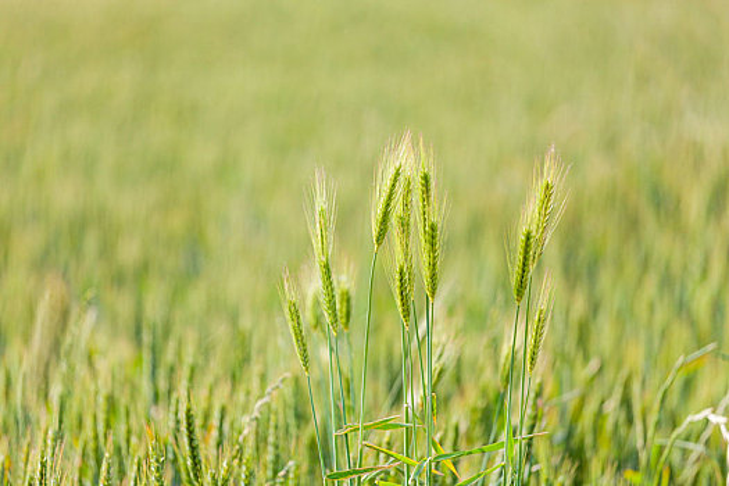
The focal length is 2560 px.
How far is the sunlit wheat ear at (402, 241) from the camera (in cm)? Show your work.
Endpoints: (402, 175), (405, 330)
True size ≈ 11.2 cm
Size in pixels = √((405 - 402)² + (330 - 175)²) = 155 px
Distance = focal length · true size / size in pixels = 2560 · 11.2 / 155 = 185.0 cm
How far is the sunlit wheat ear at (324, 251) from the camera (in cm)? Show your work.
Endpoints: (322, 169), (329, 329)
True size ≈ 11.7 cm
Size in pixels = √((329 - 322)² + (329 - 169)²) = 160 px
Distance = focal length · true size / size in pixels = 2560 · 11.7 / 160 = 187.2 cm
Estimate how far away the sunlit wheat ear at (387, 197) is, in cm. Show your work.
Endpoints: (408, 131), (372, 241)
True size ≈ 8.4 cm
Size in pixels = √((408 - 372)² + (241 - 131)²) = 116 px
Distance = focal length · true size / size in pixels = 2560 · 8.4 / 116 = 185.4 cm
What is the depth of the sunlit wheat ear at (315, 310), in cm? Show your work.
Endpoints: (312, 283), (316, 332)
True size ≈ 3.9 cm
Size in pixels = √((316 - 312)² + (332 - 283)²) = 49 px
Distance = focal length · true size / size in pixels = 2560 · 3.9 / 49 = 203.8 cm
